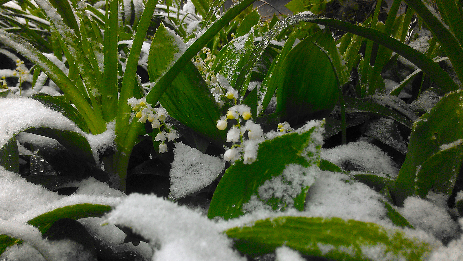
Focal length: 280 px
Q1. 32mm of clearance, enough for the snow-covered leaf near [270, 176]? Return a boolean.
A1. false

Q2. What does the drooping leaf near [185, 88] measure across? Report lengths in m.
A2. Roughly 0.045m.

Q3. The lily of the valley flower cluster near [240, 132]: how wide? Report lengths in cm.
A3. About 2.5cm, judging by the image.

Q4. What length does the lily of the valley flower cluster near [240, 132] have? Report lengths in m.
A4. around 0.054m

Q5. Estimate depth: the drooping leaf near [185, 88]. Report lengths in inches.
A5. About 10.0in from the camera.

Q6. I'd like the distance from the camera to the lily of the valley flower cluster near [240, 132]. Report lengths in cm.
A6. Estimated at 20.1cm.

